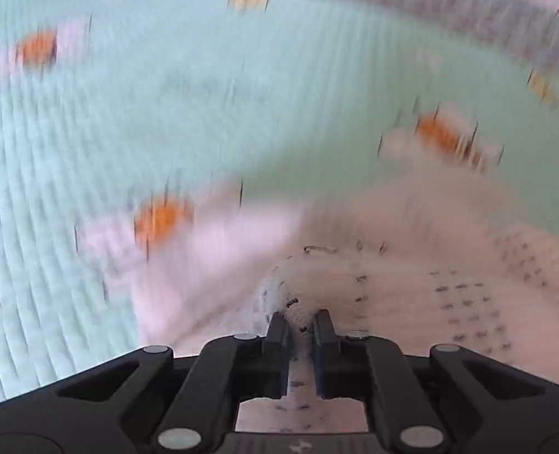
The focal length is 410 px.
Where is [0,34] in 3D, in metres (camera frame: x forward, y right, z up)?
(0.489, -0.447, 0.300)

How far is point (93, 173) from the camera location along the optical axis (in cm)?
35.7

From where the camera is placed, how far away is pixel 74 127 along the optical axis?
39.0 cm

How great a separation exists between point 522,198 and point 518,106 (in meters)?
0.237

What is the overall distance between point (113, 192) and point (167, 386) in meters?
0.295

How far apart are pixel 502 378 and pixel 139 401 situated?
77 millimetres

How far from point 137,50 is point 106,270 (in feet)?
1.115

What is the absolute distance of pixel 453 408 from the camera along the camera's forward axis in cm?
7.4

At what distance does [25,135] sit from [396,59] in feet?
1.711

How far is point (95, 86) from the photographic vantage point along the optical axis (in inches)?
17.15

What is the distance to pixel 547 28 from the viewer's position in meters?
0.936

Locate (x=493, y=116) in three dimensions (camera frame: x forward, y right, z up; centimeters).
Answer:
(52.5, 31.0, 16.0)

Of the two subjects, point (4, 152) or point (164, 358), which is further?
point (4, 152)

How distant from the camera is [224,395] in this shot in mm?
76

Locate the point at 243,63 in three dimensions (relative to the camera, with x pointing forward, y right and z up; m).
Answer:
(0.503, -0.049, 0.212)

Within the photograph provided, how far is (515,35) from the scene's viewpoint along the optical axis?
32.08 inches

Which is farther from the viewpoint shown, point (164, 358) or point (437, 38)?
point (437, 38)

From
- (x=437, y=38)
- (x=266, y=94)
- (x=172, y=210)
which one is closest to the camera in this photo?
(x=172, y=210)

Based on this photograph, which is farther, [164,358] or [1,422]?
[164,358]

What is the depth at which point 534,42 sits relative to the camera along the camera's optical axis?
2.710ft

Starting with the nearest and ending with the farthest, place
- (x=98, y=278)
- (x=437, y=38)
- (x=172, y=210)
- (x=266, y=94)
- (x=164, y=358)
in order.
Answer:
(x=164, y=358) < (x=98, y=278) < (x=172, y=210) < (x=266, y=94) < (x=437, y=38)

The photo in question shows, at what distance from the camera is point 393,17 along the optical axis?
695 mm

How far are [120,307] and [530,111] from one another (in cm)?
64.5
